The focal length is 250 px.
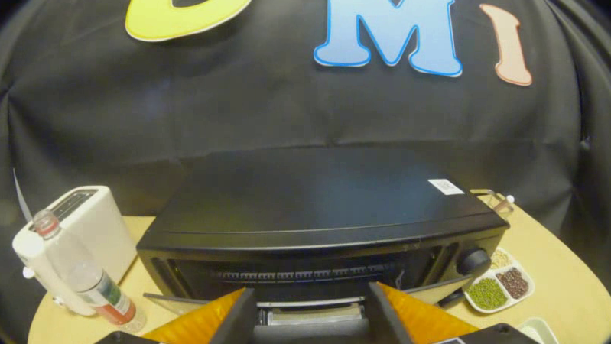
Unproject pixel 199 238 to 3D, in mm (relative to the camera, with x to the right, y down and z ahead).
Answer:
(-82, 57, 169)

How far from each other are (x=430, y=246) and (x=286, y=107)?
37.9 centimetres

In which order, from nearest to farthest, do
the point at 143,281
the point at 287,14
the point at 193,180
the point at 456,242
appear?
the point at 456,242 < the point at 193,180 < the point at 143,281 < the point at 287,14

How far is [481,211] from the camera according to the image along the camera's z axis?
0.194 m

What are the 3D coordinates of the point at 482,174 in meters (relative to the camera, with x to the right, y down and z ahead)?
(0.490, 0.000, 0.550)

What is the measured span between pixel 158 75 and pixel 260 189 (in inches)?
14.54

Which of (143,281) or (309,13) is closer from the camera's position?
(143,281)

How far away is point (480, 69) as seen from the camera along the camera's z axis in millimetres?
423

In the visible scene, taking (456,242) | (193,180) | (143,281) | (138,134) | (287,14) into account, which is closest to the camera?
(456,242)

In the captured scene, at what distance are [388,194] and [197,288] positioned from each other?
22.8cm

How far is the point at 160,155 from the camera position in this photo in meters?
0.461

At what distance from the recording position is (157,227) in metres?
0.181

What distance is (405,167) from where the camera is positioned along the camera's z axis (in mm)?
304

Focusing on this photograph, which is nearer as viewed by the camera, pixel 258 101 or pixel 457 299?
pixel 457 299

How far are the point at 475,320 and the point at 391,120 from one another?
1.480 ft

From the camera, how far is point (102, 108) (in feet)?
1.266

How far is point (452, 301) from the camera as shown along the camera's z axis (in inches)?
7.84

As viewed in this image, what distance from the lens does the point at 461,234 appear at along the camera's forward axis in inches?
6.70

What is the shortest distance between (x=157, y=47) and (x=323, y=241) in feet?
1.621

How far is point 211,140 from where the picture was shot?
0.466 meters

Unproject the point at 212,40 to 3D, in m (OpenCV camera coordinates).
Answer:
(-0.174, -0.285, 0.376)

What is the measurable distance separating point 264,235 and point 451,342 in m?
0.147
